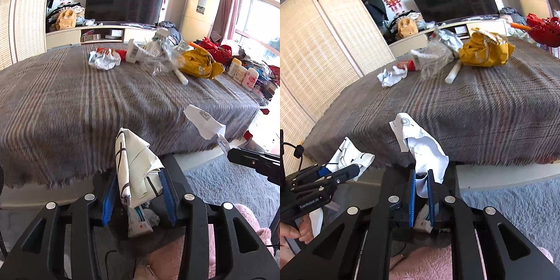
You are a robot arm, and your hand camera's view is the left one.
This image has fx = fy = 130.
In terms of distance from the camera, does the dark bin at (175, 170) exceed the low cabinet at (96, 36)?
no
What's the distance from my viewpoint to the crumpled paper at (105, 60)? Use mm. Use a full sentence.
The distance from the camera to the crumpled paper at (105, 60) is 241 millimetres.
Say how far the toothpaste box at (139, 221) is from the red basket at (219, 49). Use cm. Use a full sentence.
Taking depth into account, the toothpaste box at (139, 221) and the red basket at (219, 49) are 85.6 centimetres apart.
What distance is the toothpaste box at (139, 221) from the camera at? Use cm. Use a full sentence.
Along the camera's viewing axis, the toothpaste box at (139, 221) is 31.8 centimetres out.
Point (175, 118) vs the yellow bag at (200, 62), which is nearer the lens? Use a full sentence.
In the comparison between point (175, 118) and the yellow bag at (200, 62), the closer to the camera is point (175, 118).
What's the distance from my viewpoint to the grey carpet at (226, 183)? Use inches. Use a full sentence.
The camera is separated from the grey carpet at (226, 183) by 21.6 inches.
